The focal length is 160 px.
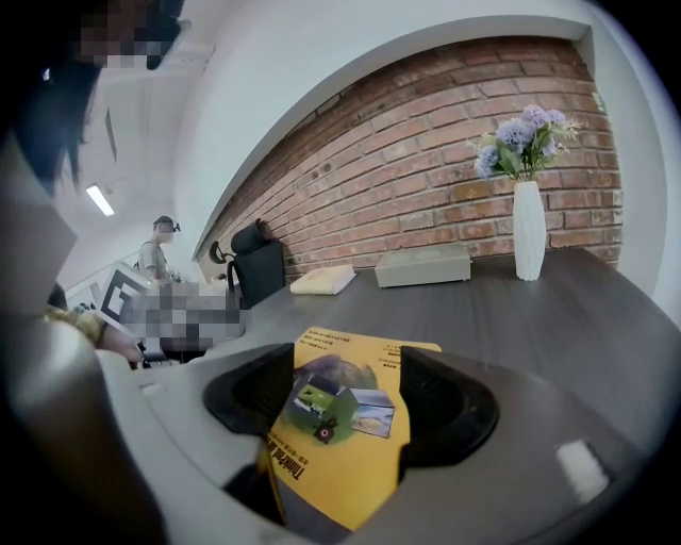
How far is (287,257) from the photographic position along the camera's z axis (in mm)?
943

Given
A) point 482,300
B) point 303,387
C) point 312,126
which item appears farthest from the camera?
point 312,126

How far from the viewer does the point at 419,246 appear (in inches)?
20.48

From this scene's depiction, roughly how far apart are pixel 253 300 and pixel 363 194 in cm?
97.3

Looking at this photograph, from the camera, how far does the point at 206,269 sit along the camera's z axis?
2.64 meters

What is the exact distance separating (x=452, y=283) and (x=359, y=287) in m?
0.28

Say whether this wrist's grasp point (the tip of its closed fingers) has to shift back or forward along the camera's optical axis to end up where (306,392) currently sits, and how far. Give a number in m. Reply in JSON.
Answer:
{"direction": "forward", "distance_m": 0.100}

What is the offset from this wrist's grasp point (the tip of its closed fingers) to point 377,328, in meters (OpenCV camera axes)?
(0.074, 0.067, 0.200)

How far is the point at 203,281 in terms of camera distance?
10.306ft

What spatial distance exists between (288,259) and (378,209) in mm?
626

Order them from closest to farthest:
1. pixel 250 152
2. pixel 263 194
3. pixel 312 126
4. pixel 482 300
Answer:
pixel 482 300 → pixel 312 126 → pixel 250 152 → pixel 263 194

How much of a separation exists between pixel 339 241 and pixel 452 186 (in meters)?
0.47

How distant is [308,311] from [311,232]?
1.396 feet

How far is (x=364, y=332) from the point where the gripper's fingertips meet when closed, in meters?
0.22

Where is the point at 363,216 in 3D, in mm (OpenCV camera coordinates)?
(74, -197, 588)

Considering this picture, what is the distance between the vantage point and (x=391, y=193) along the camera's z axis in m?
0.50

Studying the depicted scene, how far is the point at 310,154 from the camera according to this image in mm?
593

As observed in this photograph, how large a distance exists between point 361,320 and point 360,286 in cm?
18.2

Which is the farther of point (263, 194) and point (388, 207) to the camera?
point (263, 194)

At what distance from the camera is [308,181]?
0.65 meters

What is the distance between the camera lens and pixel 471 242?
0.42 metres

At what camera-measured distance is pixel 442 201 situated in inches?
16.78

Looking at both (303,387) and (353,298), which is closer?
(303,387)

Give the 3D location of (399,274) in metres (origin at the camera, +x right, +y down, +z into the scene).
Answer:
(0.147, 0.014, 0.411)

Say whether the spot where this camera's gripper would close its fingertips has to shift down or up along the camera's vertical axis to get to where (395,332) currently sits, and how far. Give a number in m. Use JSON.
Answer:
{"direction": "down", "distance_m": 0.066}

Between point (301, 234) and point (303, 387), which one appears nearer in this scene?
point (303, 387)

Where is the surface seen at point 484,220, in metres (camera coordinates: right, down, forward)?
(0.419, -0.142, 0.376)
